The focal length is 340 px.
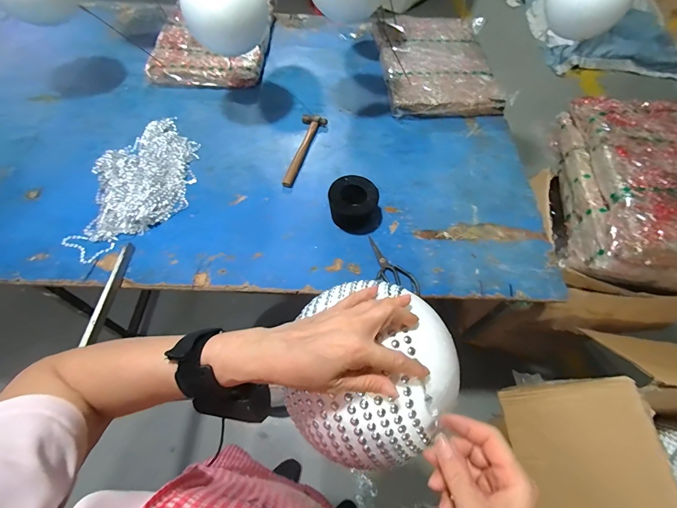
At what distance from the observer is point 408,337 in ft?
1.042

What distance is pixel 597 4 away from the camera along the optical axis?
876mm

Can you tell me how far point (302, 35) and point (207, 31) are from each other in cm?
64.6

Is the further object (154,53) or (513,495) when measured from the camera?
(154,53)

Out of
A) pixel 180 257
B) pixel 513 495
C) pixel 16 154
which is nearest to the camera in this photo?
pixel 513 495

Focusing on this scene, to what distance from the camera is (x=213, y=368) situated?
0.903ft

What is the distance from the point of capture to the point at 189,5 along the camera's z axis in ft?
2.538

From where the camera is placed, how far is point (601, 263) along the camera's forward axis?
2.441ft

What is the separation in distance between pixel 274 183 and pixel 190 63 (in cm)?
58.6

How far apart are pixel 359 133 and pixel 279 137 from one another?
0.244m

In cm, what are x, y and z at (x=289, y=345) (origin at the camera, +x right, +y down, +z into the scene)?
(-4.0, 7.5, 27.5)

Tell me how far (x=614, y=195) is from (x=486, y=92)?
50.3cm

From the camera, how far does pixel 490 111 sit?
42.77 inches

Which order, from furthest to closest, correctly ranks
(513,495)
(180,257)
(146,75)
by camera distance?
(146,75) > (180,257) > (513,495)

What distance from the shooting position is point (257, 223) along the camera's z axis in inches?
33.30

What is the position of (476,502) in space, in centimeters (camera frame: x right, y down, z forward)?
(9.7, 17.4, 23.6)

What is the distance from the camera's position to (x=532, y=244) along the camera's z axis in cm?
82.3

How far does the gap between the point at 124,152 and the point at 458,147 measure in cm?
95.3

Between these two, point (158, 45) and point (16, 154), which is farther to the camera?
point (158, 45)

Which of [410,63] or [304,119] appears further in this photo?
[410,63]

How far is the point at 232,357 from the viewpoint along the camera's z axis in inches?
10.89

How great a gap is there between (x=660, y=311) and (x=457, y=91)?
2.687 ft

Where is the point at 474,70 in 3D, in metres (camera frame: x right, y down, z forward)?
(0.460, -0.620, 1.141)
